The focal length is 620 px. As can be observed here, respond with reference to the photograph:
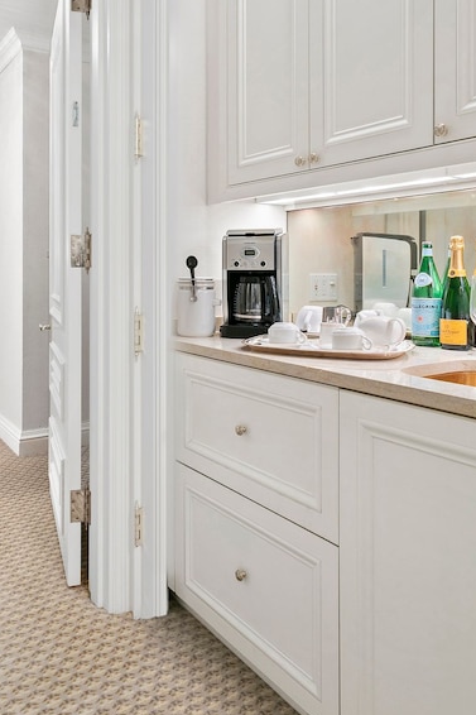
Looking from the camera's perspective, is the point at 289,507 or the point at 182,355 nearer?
the point at 289,507

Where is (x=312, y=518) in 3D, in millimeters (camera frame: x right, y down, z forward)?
(164, 357, 1495)

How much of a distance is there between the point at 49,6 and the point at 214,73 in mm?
1713

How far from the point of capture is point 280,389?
5.07 feet

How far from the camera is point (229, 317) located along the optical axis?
80.6 inches

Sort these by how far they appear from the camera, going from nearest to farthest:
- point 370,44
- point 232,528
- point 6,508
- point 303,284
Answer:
1. point 370,44
2. point 232,528
3. point 303,284
4. point 6,508

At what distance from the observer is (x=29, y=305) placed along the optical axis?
3654 mm

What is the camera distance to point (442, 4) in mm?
1296

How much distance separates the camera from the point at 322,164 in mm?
1659

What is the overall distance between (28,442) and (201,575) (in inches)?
83.9

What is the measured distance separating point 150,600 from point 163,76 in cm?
165

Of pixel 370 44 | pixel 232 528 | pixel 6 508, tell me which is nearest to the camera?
pixel 370 44

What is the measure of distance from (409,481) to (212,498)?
0.75m

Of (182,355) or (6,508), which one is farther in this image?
(6,508)

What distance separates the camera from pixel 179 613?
213 cm

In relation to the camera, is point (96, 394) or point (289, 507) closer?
point (289, 507)

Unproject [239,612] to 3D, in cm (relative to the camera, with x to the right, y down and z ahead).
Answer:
(0, 67, 179)

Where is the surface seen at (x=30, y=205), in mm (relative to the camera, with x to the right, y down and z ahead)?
(-1262, -927, 3601)

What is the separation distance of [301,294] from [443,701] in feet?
4.34

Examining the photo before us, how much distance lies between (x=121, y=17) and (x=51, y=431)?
1.80 meters

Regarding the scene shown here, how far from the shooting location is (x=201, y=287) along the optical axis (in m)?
2.00

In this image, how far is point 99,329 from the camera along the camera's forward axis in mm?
1978

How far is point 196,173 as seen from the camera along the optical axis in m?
2.07
